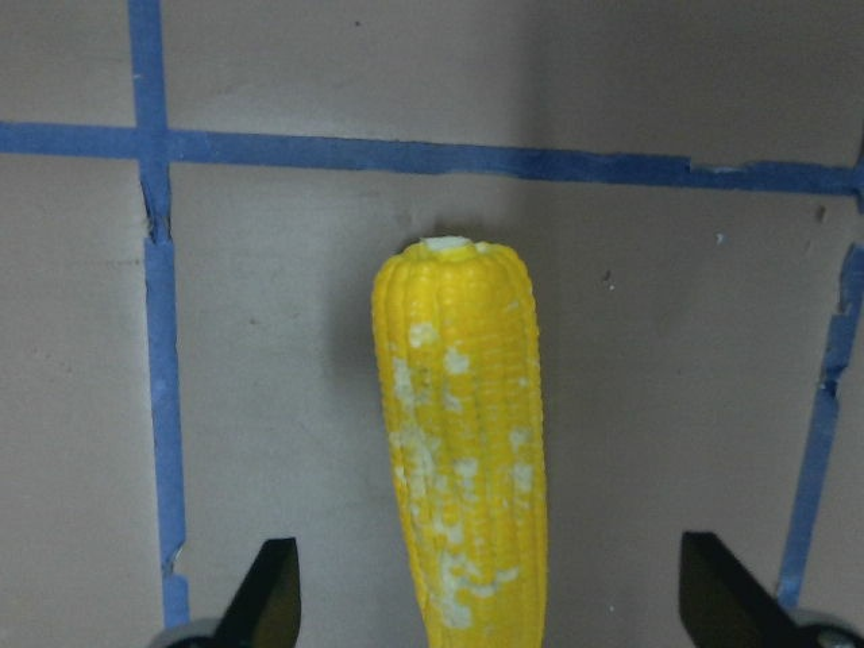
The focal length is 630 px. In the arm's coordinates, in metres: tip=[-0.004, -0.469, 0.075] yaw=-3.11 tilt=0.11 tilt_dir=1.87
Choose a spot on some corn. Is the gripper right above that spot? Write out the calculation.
Corn: pixel (454, 320)
Where the gripper would land: (476, 506)
Offset right in the picture ~ -0.005 m
Offset up in the picture ~ 0.056 m
Picture right, in the arm's axes = (cos(yaw), sin(yaw)) = (cos(-3.11), sin(-3.11)) = (-1.000, -0.032)
Picture up, in the arm's axes = (-sin(yaw), cos(yaw)) = (0.032, -1.000)
Move = offset right * picture right + offset up * picture up = -0.005 * (-1.000, -0.032) + 0.056 * (0.032, -1.000) = (0.007, -0.056) m
New position = tip + move = (-0.004, -0.469) + (0.007, -0.056) = (0.003, -0.525) m
Length of the move = sqrt(0.007**2 + (-0.056)**2) = 0.056 m
Lined up (within 0.02 m)? 0.056 >= 0.02, so no
